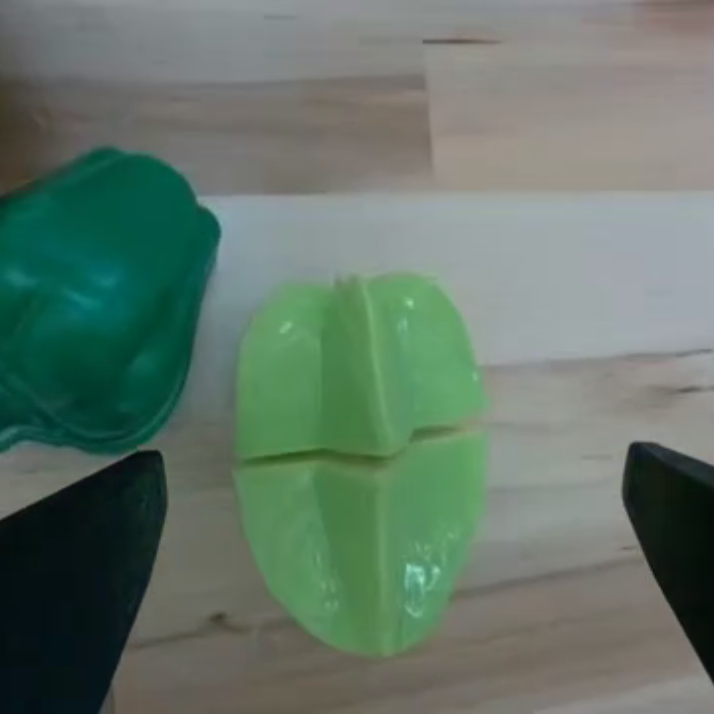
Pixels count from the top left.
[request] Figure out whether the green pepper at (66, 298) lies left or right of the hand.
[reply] left
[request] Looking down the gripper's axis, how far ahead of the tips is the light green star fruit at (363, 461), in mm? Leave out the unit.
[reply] 7
